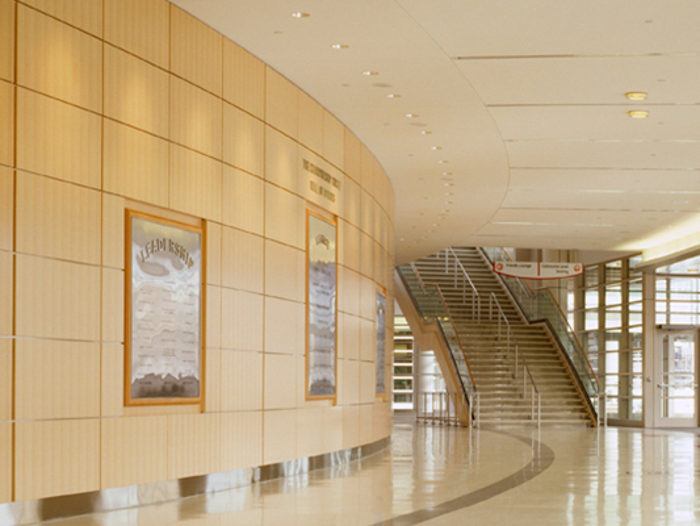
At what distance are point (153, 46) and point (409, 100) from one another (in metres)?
3.41

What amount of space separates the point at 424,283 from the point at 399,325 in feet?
17.9

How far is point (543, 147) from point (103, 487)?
22.9 feet

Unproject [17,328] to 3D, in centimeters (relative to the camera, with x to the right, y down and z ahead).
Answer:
(-177, 35, 779)

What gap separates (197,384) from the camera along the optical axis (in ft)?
31.5

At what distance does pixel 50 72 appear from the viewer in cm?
799

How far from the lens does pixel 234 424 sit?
33.6ft

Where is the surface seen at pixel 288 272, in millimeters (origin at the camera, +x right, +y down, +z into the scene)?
(-486, 79, 11389)

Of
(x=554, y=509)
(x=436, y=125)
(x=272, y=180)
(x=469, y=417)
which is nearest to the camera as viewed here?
(x=554, y=509)

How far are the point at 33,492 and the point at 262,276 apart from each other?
3210 mm

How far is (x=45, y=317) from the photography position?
26.3 feet

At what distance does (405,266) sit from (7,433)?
75.8 feet

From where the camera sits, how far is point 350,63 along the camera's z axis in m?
10.6

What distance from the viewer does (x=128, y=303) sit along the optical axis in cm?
882

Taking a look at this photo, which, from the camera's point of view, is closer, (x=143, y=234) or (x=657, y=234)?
(x=143, y=234)

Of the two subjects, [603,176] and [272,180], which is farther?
[603,176]

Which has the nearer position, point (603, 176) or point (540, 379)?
point (603, 176)

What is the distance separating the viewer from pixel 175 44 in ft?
30.4

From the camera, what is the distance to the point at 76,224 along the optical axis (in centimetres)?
828

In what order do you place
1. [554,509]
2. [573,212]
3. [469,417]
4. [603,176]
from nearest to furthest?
1. [554,509]
2. [603,176]
3. [573,212]
4. [469,417]

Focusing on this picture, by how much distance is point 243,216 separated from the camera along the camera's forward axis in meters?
10.4

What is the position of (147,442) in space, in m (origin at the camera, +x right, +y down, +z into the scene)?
(-1.26, 1.13, 9.02)

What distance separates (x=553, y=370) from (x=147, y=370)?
1998 cm
